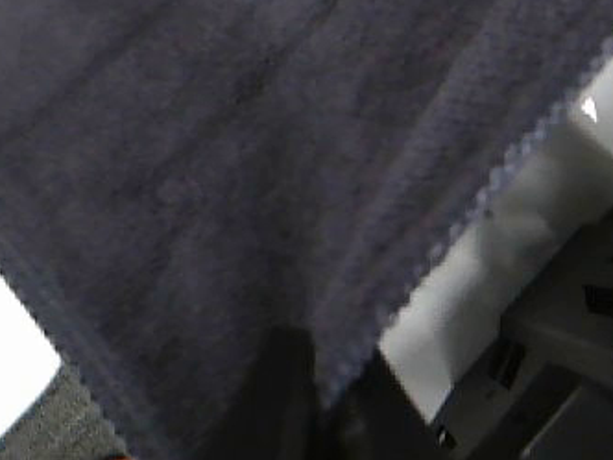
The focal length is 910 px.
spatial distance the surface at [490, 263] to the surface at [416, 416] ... 47.1 centimeters
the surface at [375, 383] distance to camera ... 10.2 centimeters
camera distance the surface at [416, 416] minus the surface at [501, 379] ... -39.7 centimeters
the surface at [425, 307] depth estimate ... 55.4 centimeters
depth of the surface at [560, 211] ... 56.1 centimeters
